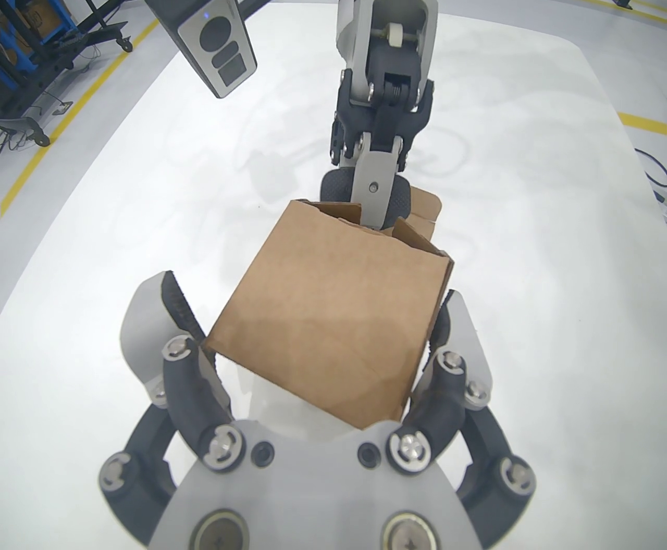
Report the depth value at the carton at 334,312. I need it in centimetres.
About 10.1 cm.

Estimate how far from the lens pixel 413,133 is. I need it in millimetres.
125 mm, roughly.

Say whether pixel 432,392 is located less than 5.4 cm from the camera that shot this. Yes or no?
no

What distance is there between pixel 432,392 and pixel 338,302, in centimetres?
4.6 cm

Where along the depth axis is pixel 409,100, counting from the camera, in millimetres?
106 mm from the camera.

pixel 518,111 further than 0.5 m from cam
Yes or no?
no

